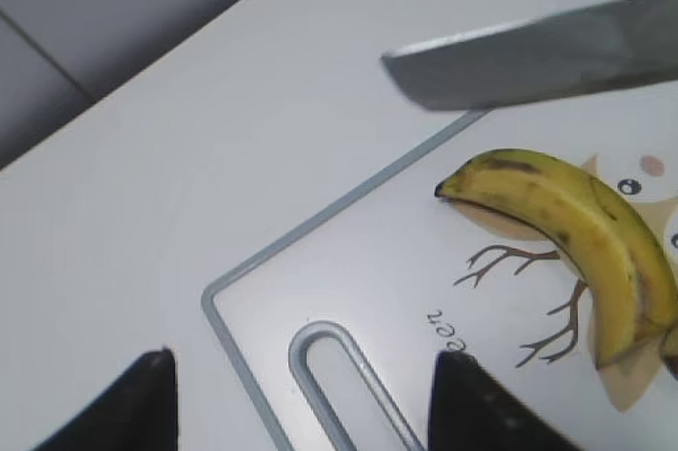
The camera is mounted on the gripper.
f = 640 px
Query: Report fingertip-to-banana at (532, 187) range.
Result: 247mm
